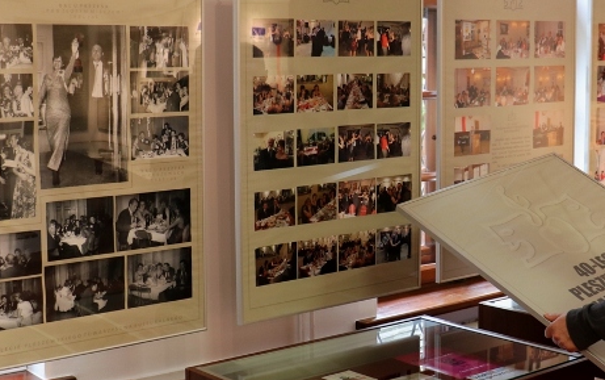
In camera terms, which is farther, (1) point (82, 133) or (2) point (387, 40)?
(2) point (387, 40)

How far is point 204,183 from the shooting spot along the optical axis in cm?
376

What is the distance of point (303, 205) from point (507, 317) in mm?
1080

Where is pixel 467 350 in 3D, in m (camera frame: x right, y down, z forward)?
(0.56, 0.54, 3.78)

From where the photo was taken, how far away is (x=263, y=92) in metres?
3.91

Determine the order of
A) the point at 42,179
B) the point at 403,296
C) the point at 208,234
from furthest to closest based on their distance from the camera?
the point at 403,296, the point at 208,234, the point at 42,179

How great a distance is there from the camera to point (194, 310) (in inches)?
150

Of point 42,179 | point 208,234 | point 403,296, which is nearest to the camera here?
point 42,179

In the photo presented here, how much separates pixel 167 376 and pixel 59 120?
1053 mm

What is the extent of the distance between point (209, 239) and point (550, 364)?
1.29 meters

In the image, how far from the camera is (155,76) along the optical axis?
3631 mm

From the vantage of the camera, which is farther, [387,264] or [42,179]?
[387,264]

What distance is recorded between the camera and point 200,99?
147 inches

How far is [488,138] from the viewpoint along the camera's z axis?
15.6 feet

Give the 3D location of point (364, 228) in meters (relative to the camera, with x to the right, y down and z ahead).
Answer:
(0.23, 0.14, 4.25)

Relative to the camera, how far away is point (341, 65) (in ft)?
13.5

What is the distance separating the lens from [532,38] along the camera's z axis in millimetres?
4900

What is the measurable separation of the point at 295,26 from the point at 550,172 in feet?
3.53

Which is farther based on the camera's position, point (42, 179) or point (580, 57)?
point (580, 57)

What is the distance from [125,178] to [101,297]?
38 centimetres

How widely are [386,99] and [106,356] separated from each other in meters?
1.40

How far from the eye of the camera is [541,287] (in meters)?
3.57

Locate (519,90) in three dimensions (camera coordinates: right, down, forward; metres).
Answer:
(0.94, -0.43, 4.88)
